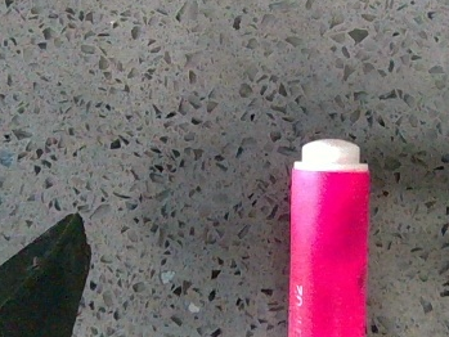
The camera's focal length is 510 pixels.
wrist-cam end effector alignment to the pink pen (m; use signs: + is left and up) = (-0.01, -0.01)
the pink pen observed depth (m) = 0.10
